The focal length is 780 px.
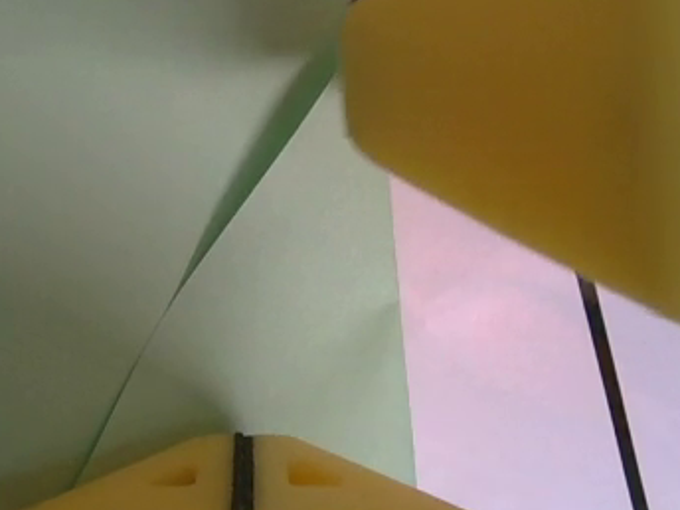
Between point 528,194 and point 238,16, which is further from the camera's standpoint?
point 238,16

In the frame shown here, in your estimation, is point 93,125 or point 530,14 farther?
point 93,125

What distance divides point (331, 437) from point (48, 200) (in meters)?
0.050

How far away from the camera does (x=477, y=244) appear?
12.1cm

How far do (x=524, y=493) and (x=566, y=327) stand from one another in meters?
0.027

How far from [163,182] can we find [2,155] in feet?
0.061

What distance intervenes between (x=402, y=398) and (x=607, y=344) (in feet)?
0.155

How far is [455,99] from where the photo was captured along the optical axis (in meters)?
0.068

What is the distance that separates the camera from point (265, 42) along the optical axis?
95 millimetres

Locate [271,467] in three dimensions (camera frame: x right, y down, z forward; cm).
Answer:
(-0.7, 2.2, 8.2)

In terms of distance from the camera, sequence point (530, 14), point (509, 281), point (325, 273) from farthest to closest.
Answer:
point (509, 281)
point (325, 273)
point (530, 14)

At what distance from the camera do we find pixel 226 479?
79mm

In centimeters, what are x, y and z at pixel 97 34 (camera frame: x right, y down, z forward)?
(-2.6, -2.4, 8.1)

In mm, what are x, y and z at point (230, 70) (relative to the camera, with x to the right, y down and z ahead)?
(-13, -22, 92)

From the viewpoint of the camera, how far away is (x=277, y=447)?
0.087 metres

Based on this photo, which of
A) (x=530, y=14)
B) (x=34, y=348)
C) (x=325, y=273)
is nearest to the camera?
(x=530, y=14)

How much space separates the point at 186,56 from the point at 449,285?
0.172 feet

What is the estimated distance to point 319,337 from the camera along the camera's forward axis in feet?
0.341

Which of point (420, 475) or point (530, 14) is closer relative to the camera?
point (530, 14)

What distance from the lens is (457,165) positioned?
7.0cm

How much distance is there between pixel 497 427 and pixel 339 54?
63 millimetres

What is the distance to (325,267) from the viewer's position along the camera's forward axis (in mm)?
104

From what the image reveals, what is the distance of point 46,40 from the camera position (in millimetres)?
78
